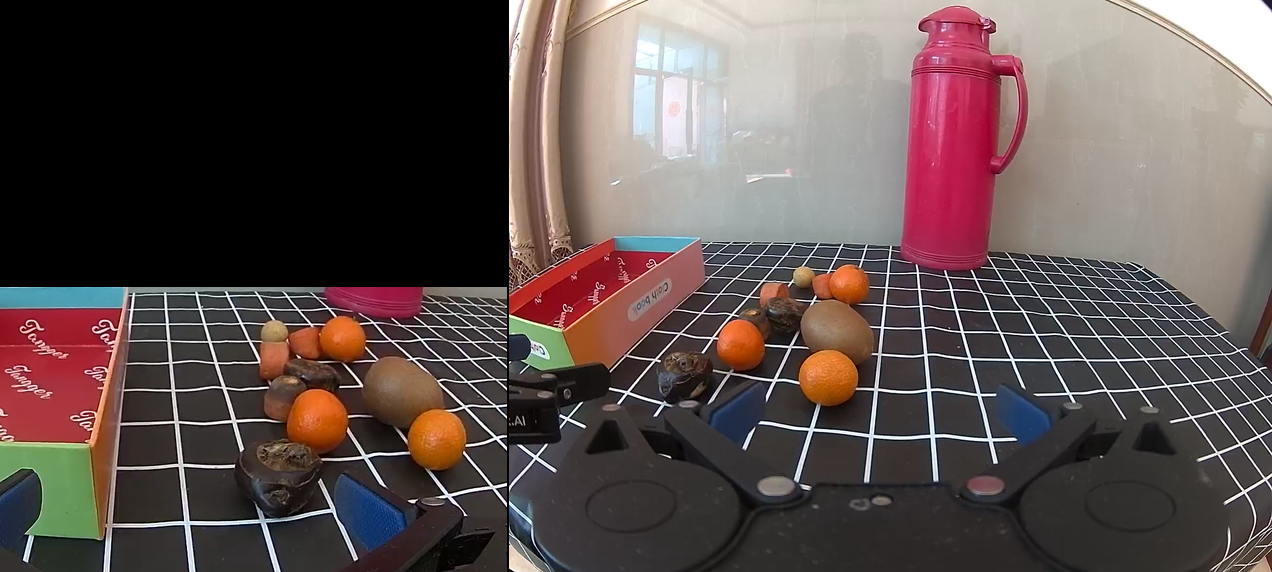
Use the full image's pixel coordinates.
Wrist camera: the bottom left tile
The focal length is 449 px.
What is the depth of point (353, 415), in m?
0.32
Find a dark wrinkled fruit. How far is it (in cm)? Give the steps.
Location: (278, 477)
Edges: (252, 500), (304, 445)
Size in pixels = √((304 − 252)² + (500 − 445)²) = 76 px
True size ≈ 4.0 cm
Distance from the camera = focal length × true size ÷ size in pixels = 449 × 4.0 ÷ 76 = 23.6 cm
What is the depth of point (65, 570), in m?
0.19
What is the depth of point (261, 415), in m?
0.32
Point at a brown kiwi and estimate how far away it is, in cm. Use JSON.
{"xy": [402, 391], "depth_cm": 28.0}
